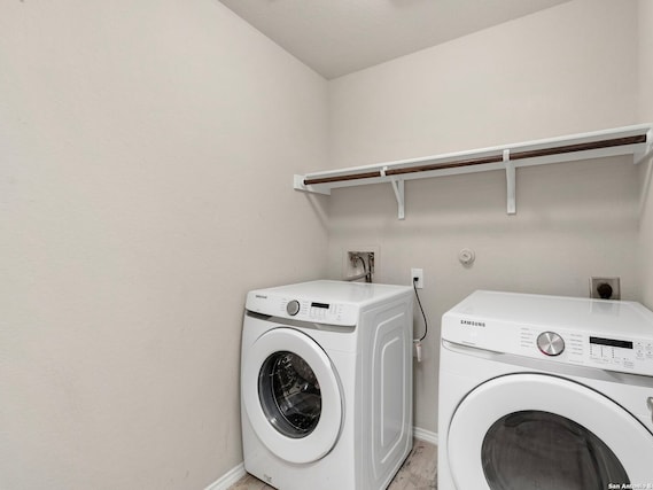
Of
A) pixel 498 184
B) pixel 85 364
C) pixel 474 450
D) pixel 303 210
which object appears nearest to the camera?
pixel 474 450

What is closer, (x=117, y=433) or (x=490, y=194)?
(x=117, y=433)

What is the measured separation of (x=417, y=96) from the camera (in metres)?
1.93

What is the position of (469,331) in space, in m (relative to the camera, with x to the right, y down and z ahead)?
(0.47, 0.28, 1.02)

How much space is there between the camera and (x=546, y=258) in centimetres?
153

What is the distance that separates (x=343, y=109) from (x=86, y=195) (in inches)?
65.2

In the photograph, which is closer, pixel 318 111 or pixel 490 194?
pixel 490 194

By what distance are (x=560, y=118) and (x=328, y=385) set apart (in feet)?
5.41

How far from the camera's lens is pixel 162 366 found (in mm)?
1334

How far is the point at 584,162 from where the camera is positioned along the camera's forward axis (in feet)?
4.76

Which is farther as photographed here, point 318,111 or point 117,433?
point 318,111

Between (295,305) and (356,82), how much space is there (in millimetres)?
1617

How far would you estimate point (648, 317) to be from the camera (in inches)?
40.3

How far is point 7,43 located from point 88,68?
0.65 feet

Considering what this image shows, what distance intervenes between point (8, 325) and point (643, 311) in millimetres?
2083

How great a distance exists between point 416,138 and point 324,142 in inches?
26.0

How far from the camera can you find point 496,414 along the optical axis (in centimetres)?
92

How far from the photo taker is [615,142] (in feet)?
3.83

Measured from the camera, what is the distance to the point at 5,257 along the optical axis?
3.18 ft

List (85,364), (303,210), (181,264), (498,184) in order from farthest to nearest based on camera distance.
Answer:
1. (303,210)
2. (498,184)
3. (181,264)
4. (85,364)

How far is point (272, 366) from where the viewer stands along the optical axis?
1.56 metres

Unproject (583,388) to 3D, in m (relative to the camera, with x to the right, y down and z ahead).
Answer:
(0.69, 0.38, 0.82)

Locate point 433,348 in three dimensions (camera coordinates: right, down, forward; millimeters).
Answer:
(628, 605, 1844)
